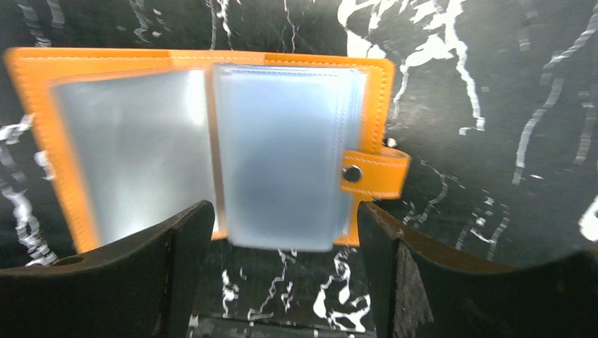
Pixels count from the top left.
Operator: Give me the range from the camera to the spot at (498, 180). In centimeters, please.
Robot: about 16.2 centimeters
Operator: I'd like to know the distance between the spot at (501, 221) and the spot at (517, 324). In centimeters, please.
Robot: about 14.9 centimeters
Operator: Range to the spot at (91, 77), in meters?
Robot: about 0.121 meters
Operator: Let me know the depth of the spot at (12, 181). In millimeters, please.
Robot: about 180 millimeters
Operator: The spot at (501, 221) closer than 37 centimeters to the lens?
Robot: yep
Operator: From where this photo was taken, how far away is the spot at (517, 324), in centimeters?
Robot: about 4.8 centimeters
